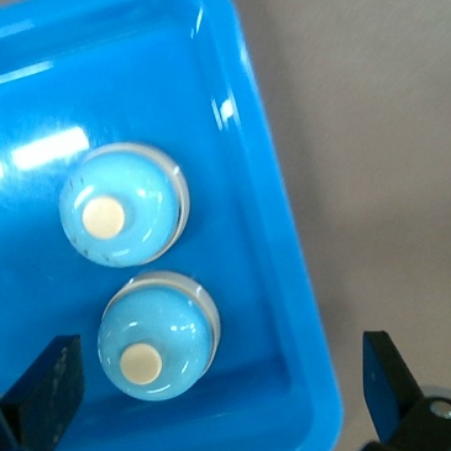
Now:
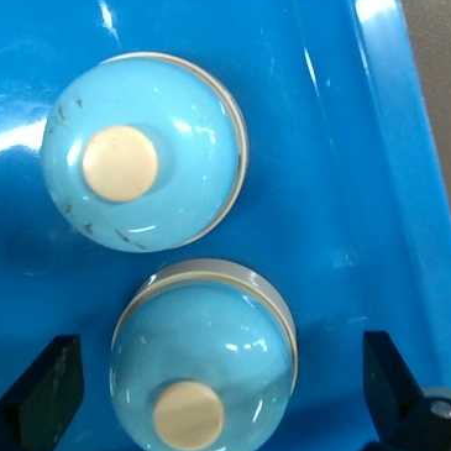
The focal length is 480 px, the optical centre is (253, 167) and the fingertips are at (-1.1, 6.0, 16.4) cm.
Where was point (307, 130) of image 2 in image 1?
[225, 189]
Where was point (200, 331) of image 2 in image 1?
[151, 316]
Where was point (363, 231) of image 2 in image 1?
[256, 254]
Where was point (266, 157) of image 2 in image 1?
[201, 206]
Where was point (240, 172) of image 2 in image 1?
[181, 216]
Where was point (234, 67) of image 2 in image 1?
[179, 150]
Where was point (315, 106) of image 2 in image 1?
[228, 177]
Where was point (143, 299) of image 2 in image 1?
[120, 296]
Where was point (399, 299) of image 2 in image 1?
[273, 297]
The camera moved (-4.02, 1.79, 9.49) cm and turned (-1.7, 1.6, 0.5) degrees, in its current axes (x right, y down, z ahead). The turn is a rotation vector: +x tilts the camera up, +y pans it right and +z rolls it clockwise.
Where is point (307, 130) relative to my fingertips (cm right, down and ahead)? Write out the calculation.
Match in image 1: (225, 189)
Lens distortion: small
With the camera's turn undone = (225, 189) rotated by (1.7, -1.6, -0.5) degrees = (212, 175)
Parallax in x = 212 - 307 = -95 px
Pixels from centre = 212 - 253 = -41 px
Depth = (focal length · move right - pixels from centre · move ahead) / parallax = (480 · (-4.02) - (-41) · 9.49) / (-95) = (-1929.6 - (-389.09)) / (-95) = -1540.51 / (-95) = 16.2 cm
Right of the camera = (x - centre x) · depth / focal length = (307 - 253) · 16.2 / 480 = 1.8 cm
Down from the camera = (y - centre y) · depth / focal length = (130 - 167) · 16.2 / 480 = -1.2 cm
Offset = (right, down, depth) - fingertips = (1.8, -1.2, 16.2) - (-1.1, 6.0, 16.4) = (2.9, -7.2, -0.2) cm
If I closed now, would that point be between the fingertips? no
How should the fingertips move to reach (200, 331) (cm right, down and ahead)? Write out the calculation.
Match in image 1: (151, 316)
Lens distortion: small
With the camera's turn undone = (151, 316) rotated by (1.7, -1.6, -0.5) degrees = (139, 302)
Parallax in x = 139 - 200 = -61 px
Pixels from centre = 139 - 253 = -114 px
Depth = (focal length · move right - pixels from centre · move ahead) / parallax = (480 · (-4.02) - (-114) · 9.49) / (-61) = (-1929.6 - (-1081.86)) / (-61) = -847.74 / (-61) = 13.9 cm
Right of the camera = (x - centre x) · depth / focal length = (200 - 253) · 13.9 / 480 = -1.5 cm
Down from the camera = (y - centre y) · depth / focal length = (331 - 167) · 13.9 / 480 = 4.7 cm
Offset = (right, down, depth) - fingertips = (-1.5, 4.7, 13.9) - (-1.1, 6.0, 16.4) = (-0.4, -1.3, -2.5) cm
If I closed now, would that point be between the fingertips? maybe
